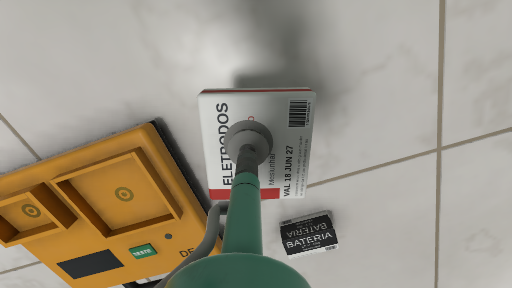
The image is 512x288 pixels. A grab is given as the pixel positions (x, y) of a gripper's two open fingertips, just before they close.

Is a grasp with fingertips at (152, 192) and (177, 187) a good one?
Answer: Yes

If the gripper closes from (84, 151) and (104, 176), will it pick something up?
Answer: Yes

